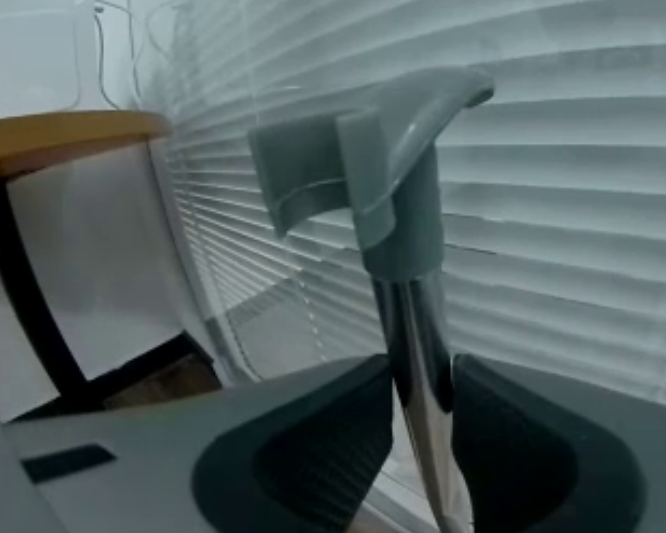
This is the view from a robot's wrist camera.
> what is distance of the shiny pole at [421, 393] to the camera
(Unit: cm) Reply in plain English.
The shiny pole at [421, 393] is at a depth of 10.5 cm.
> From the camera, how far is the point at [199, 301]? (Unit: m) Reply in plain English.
Measured from the camera, the point at [199, 301] is 0.882 m away.
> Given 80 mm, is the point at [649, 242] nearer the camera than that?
nope
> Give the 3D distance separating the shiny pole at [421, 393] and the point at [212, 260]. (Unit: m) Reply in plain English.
Between the shiny pole at [421, 393] and the point at [212, 260], the distance is 0.620 m.
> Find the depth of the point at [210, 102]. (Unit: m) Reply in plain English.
The range from the camera to the point at [210, 102] is 0.422 m.
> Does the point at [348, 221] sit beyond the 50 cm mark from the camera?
nope
